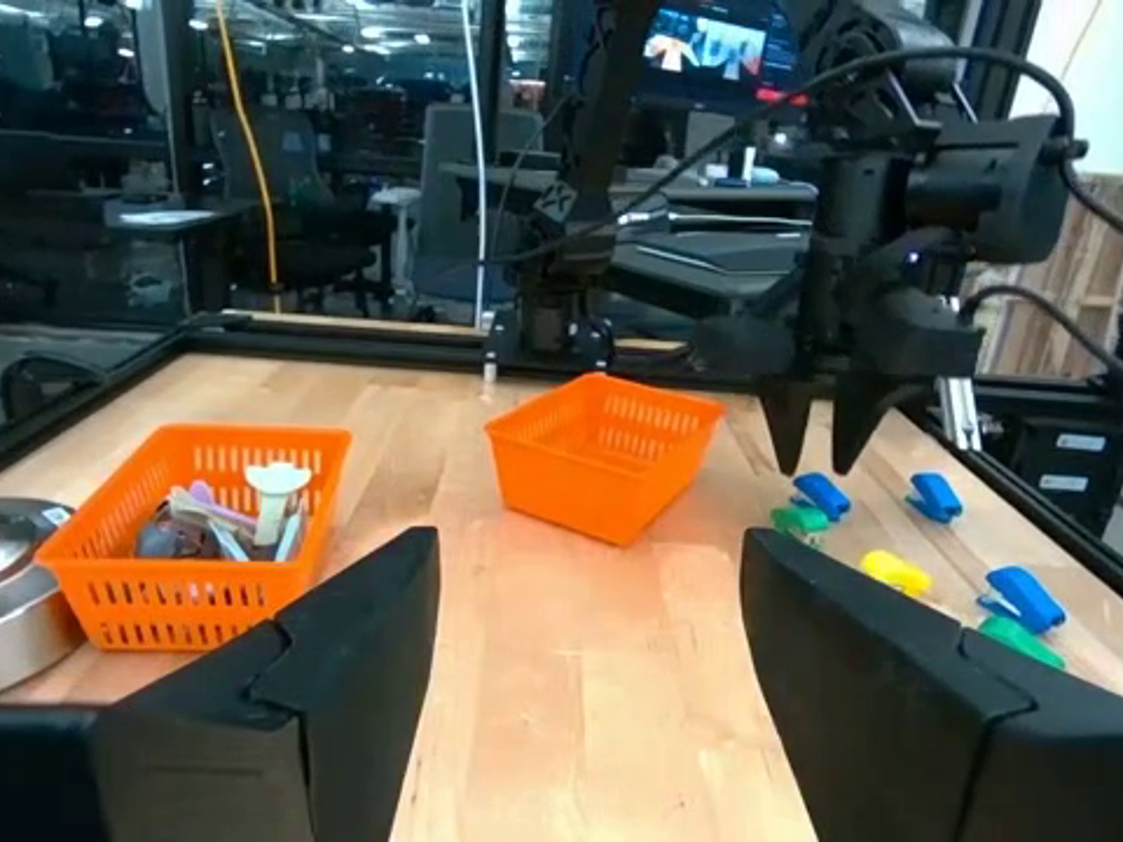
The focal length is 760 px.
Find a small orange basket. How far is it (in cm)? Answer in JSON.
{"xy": [153, 604], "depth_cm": 33.2}
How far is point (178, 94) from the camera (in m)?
2.893
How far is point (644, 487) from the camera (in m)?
0.452
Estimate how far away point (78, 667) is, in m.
0.341
